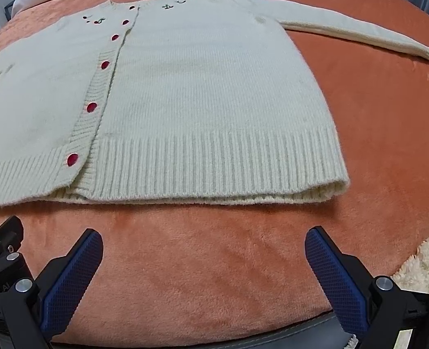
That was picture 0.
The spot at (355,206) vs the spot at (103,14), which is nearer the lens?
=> the spot at (355,206)
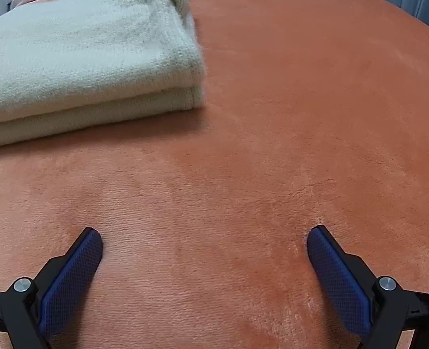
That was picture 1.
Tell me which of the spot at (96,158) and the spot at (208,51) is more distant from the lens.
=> the spot at (208,51)
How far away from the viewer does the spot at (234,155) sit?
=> 0.14 metres
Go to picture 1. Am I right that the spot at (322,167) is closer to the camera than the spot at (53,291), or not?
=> no
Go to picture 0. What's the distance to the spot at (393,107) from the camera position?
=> 0.26 metres
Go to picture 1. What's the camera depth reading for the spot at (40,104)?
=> 0.12 metres
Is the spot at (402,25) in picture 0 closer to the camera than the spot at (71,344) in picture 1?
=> no
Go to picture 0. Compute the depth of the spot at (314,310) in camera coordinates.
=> 0.15 metres
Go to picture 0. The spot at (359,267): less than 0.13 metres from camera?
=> yes
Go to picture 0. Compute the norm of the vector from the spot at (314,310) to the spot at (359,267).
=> 0.10 metres
